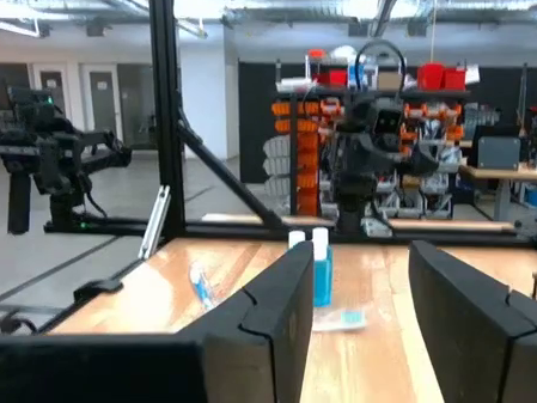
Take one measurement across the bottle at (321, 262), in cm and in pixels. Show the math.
Physical span ≈ 10.7 cm
Edge pixels: (321, 227), (323, 306)
Apparent span = √((323 - 321)² + (306 - 227)²) = 79 px
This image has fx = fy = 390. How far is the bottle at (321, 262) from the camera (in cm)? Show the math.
Distance from the camera = focal length · physical span / apparent span = 390 · 10.7 / 79 = 52.8 cm
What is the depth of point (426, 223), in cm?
86.0
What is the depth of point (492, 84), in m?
4.67
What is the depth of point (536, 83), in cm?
456.6
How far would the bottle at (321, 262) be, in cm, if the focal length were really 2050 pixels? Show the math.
Distance from the camera = focal length · physical span / apparent span = 2050 · 10.7 / 79 = 277.7 cm
